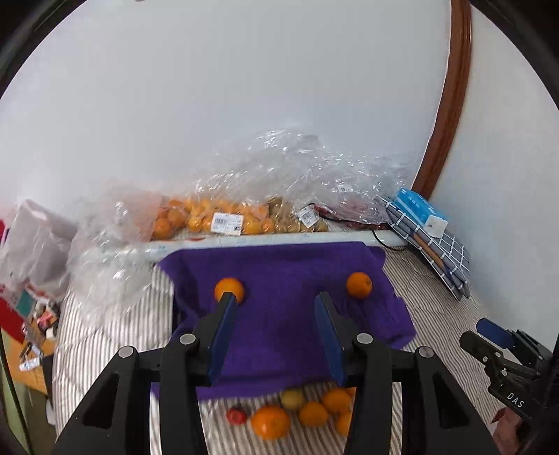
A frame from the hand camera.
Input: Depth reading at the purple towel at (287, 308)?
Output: approx. 30.0 centimeters
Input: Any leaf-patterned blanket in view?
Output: nope
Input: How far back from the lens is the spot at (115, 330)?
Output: approx. 22.3 centimeters
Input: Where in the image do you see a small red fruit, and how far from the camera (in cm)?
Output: (236, 415), 17.1 centimeters
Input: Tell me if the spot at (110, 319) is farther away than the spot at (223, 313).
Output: yep
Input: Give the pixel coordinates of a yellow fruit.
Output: (292, 398)
